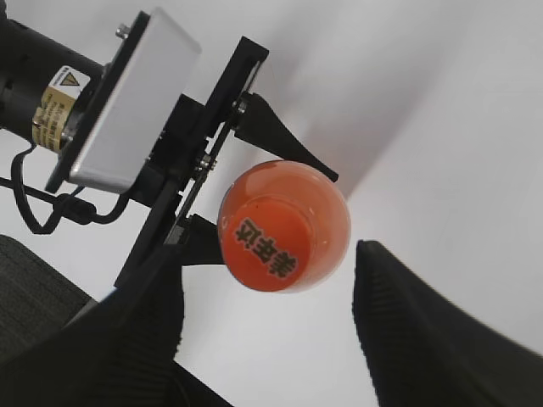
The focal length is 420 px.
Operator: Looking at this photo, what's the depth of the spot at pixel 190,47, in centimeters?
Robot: Approximately 16.6 cm.
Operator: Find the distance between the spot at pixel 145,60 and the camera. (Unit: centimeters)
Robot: The spot at pixel 145,60 sits about 15.9 cm away.
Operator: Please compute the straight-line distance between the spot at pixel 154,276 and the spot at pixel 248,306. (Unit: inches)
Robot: Best guess: 11.5 in.
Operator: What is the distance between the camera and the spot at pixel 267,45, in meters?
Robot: The spot at pixel 267,45 sits about 0.365 m away.
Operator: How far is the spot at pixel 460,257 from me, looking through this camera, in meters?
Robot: Roughly 0.348 m from the viewpoint.
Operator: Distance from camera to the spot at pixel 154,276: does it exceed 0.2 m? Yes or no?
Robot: no
